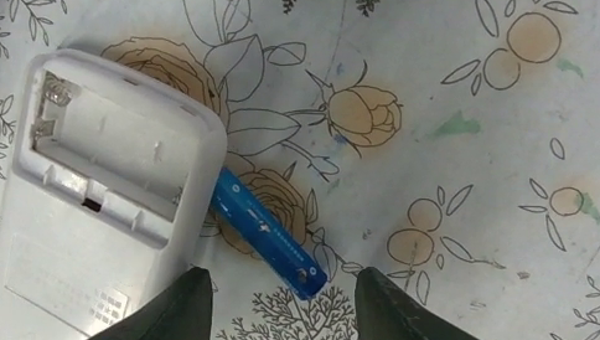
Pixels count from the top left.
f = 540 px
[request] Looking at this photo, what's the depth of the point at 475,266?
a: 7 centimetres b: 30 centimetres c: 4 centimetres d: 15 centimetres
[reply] d: 15 centimetres
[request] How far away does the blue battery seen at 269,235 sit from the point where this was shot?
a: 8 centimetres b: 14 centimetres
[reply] b: 14 centimetres
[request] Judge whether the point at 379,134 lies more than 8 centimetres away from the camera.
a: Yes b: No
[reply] a: Yes
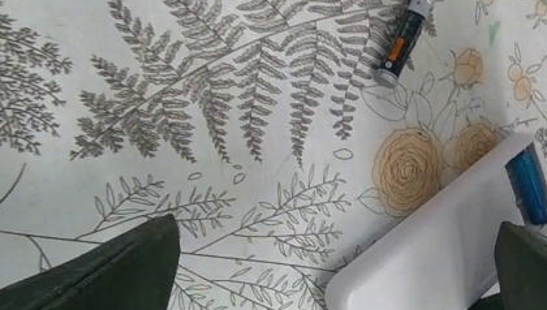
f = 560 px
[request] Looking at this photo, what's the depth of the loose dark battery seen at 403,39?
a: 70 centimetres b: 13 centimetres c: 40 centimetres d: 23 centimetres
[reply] d: 23 centimetres
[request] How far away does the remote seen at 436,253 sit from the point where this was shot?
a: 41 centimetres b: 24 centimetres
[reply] b: 24 centimetres
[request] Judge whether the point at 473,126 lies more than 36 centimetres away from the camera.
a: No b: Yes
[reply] a: No
